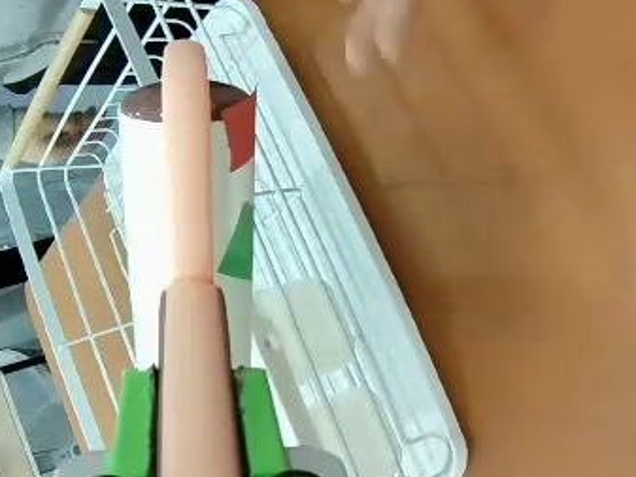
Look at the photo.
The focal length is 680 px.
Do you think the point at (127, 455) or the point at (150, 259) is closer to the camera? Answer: the point at (127, 455)
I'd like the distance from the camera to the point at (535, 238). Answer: approx. 41.3cm
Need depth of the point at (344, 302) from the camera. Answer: approx. 52.7cm
